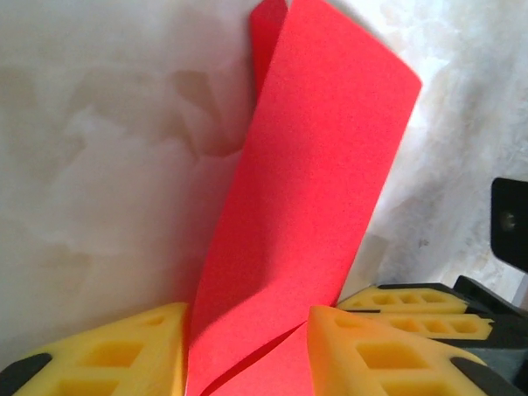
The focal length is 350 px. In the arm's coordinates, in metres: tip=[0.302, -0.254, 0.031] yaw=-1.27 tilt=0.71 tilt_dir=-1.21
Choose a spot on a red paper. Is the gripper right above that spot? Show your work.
Red paper: at (316, 175)
Where the gripper would land: (235, 307)
Gap right in the picture: about 0.031 m
Gap up in the picture: about 0.032 m
Picture right, in the arm's axes = (cos(yaw), sin(yaw)) = (cos(-1.27), sin(-1.27)) = (0.296, -0.955)
Picture up, in the arm's axes = (-sin(yaw), cos(yaw)) = (0.955, 0.296)
Move = gap right * picture right + gap up * picture up = 0.031 * (0.296, -0.955) + 0.032 * (0.955, 0.296) = (0.040, -0.020) m
Target = tip + move = (0.302, -0.254) + (0.040, -0.020) = (0.342, -0.274) m
Distance to move = sqrt(0.040^2 + (-0.020)^2) = 0.045 m
Lined up (within 0.02 m)? 0.045 >= 0.02, so no
